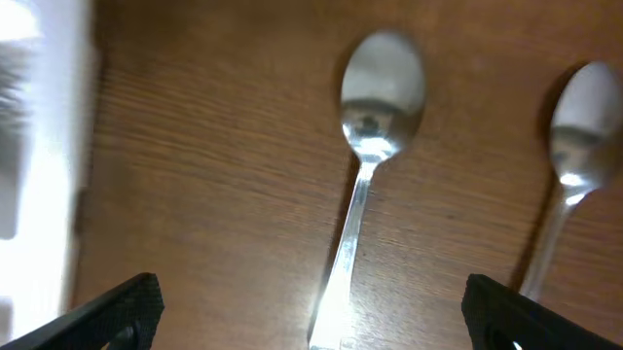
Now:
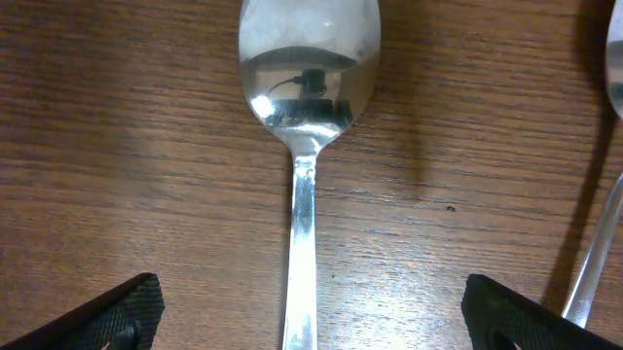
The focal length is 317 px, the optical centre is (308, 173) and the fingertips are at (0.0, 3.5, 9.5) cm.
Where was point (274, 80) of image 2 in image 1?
[357, 115]
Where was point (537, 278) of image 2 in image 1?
[503, 275]
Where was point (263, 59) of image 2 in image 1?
[353, 103]
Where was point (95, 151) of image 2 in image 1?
[221, 143]
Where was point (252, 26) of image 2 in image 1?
[351, 84]
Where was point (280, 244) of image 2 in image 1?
[333, 226]
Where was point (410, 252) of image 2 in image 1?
[420, 244]
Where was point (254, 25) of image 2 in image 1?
[352, 84]
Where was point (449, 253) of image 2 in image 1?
[445, 248]
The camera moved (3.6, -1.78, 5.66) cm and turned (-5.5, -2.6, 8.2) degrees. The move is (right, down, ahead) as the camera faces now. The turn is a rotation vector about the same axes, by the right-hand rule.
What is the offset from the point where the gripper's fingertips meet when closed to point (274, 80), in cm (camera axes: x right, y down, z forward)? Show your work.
Match in image 1: (357, 115)
Lens distortion: small
Without the rotation = (357, 115) rotated by (5.5, 2.6, -8.2) degrees = (362, 75)
Parallax in x = 362 - 274 = 88 px
Pixels from centre = 362 - 308 = 54 px
Depth = (focal length × move right - pixels from centre × move ahead) / parallax = (317 × 3.6 - 54 × 5.66) / 88 = (1141.2 - 305.64) / 88 = 835.56 / 88 = 9.5 cm
Right of the camera = (x - centre x) × depth / focal length = (274 - 308) × 9.5 / 317 = -1.0 cm
Down from the camera = (y - centre y) × depth / focal length = (80 - 173) × 9.5 / 317 = -2.8 cm
From the fingertips = (right, down, depth) - fingertips = (-1.0, -2.8, 9.5) - (0.0, 3.5, 9.5) = (-1.0, -6.3, 0.0) cm
Between the fingers? no
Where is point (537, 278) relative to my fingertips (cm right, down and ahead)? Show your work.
Match in image 1: (503, 275)
Lens distortion: small
Without the rotation = (503, 275) rotated by (5.5, 2.6, -8.2) degrees = (529, 215)
Parallax in y = 215 - 278 = -63 px
Pixels from centre = 215 - 173 = 42 px
Depth = (focal length × move down - pixels from centre × move ahead) / parallax = (317 × (-1.78) - 42 × 5.66) / (-63) = (-564.26 - 237.72) / (-63) = -801.98 / (-63) = 12.7 cm
Right of the camera ≈ 9.3 cm
Down from the camera ≈ 4.3 cm
From the fingertips = (right, down, depth) - fingertips = (9.3, 4.3, 12.7) - (0.0, 3.5, 9.5) = (9.3, 0.8, 3.2) cm
Between the fingers? no
